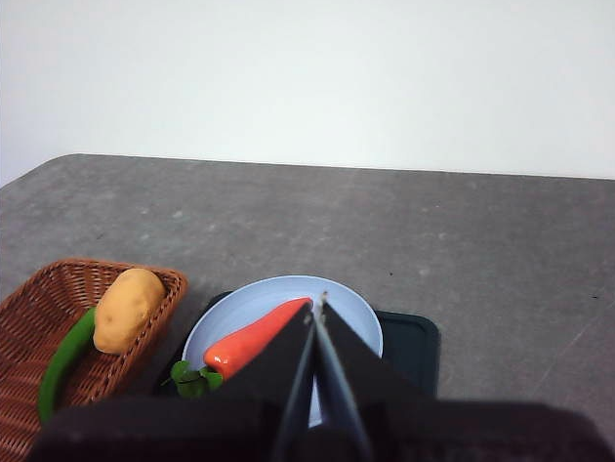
### How much distance separates the camera from the surface at (550, 29)?
59.7 centimeters

### What distance separates the surface at (433, 153) from the surface at (298, 230)?
27.8 centimeters

### Between the surface at (85, 143) and the carrot located at (251, 342), how far is it?
73.3 centimeters

